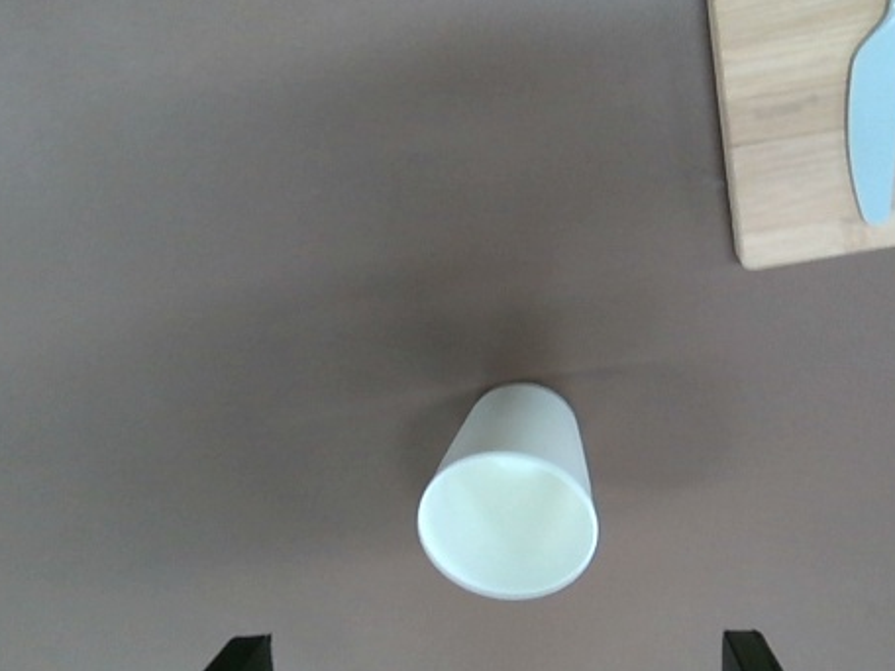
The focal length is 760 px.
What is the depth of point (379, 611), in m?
0.455
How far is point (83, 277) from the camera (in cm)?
36.7
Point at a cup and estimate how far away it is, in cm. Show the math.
Position in the image: (485, 530)
Opposite edges: (482, 395), (521, 599)
Span in the image = √((521 - 482)² + (599 - 395)²) = 208 px
Real span ≈ 9.8 cm
Distance = focal length × real span / span in the image = 760 × 9.8 / 208 = 35.8 cm
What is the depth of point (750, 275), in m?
0.351
